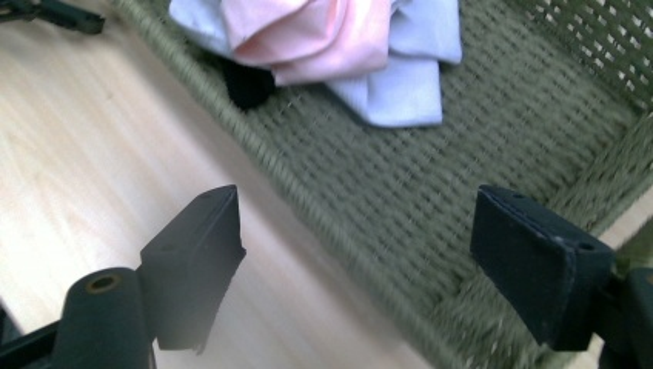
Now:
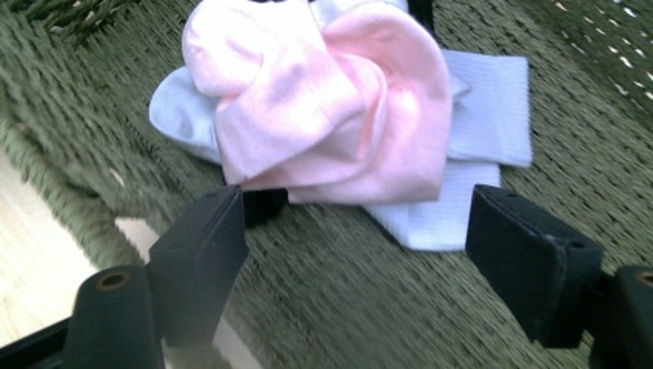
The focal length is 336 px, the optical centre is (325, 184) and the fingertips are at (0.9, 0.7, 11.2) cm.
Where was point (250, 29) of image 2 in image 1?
out of view
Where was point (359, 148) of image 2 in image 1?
[327, 26]
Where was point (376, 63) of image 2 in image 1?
out of view
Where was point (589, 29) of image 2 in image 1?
out of view
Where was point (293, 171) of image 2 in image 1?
[276, 47]
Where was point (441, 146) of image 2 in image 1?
[385, 19]
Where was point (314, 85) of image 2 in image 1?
out of view
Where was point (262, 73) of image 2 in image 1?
out of view
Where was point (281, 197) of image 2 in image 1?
[269, 85]
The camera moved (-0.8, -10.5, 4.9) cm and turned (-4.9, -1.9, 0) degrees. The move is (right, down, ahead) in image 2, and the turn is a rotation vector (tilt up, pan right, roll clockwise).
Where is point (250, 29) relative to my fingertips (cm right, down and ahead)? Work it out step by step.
Same point in image 1: out of view, so can't triangulate
Depth by eye ≈ 14.5 cm
Right of the camera = (x - centre x) * depth / focal length = (250 - 325) * 14.5 / 336 = -3.2 cm
Down from the camera = (y - centre y) * depth / focal length = (29 - 184) * 14.5 / 336 = -6.7 cm
From the fingertips = (right, down, depth) - fingertips = (-3.2, -6.7, 14.5) - (0.9, 0.7, 11.2) = (-4.1, -7.4, 3.3) cm
Would the fingertips close on that exact spot? no
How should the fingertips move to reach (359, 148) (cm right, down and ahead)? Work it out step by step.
Same point in image 1: (327, 26)
Lens distortion: small
Corrected for the turn = (327, 26) rotated by (4.9, 1.9, 0) degrees = (339, -11)
Disparity in y = -11 - 148 = -159 px
Pixels from centre = -11 - 184 = -195 px
Depth = (focal length * move down - pixels from centre * move ahead) / disparity = (336 * (-10.5) - (-195) * 4.9) / (-159) = (-3528 - (-955.5)) / (-159) = -2572.5 / (-159) = 16.2 cm
Right of the camera = (x - centre x) * depth / focal length = (359 - 325) * 16.2 / 336 = 1.6 cm
Down from the camera = (y - centre y) * depth / focal length = (148 - 184) * 16.2 / 336 = -1.7 cm
From the fingertips = (right, down, depth) - fingertips = (1.6, -1.7, 16.2) - (0.9, 0.7, 11.2) = (0.7, -2.4, 5.0) cm
Would the fingertips close on that exact spot? no
